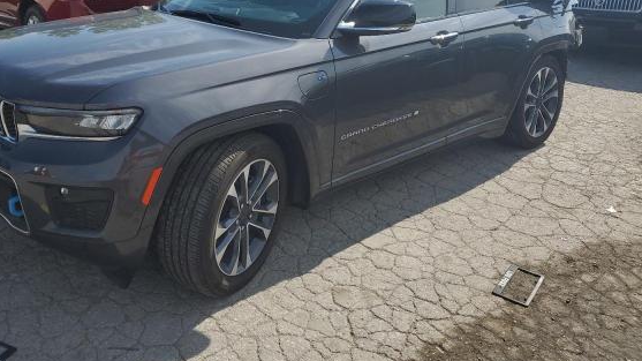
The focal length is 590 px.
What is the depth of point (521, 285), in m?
3.209
